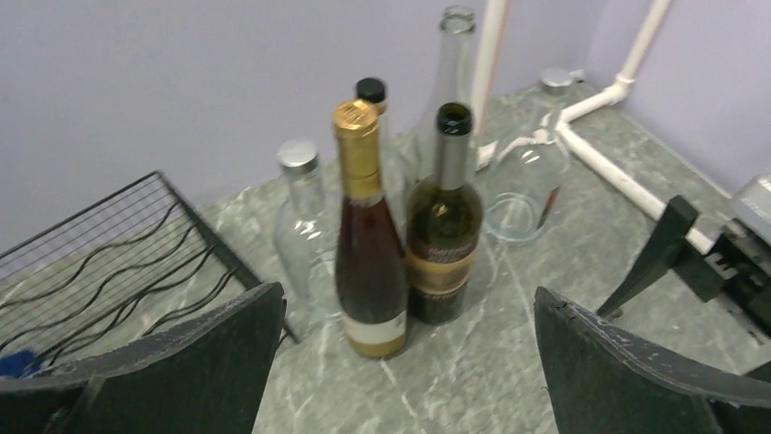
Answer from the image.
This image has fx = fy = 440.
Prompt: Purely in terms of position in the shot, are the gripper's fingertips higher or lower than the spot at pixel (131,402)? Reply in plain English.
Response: In the shot, the gripper's fingertips appear higher than the spot at pixel (131,402).

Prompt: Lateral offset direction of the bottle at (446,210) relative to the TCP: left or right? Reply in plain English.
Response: To grasp the bottle at (446,210), the jaws have to slide right.

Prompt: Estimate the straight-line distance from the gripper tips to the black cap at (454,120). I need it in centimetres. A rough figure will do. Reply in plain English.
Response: The black cap at (454,120) sits 21 centimetres from the gripper's fingertips.

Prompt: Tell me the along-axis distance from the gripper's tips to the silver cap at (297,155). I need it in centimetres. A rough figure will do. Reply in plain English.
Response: The axial distance from the jaws to the silver cap at (297,155) is 20 centimetres.

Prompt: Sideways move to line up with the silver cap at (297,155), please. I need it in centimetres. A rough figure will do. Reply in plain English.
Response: The left/right gap between the gripper fingers and the silver cap at (297,155) measures 10 centimetres left.

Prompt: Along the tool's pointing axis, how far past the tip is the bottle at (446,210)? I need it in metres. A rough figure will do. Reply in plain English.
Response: In the pointing direction, the distance still to close between the jaws and the bottle at (446,210) is 0.18 metres.

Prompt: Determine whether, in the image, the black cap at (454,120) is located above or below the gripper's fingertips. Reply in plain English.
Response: In the image, the black cap at (454,120) is above the gripper's fingertips.

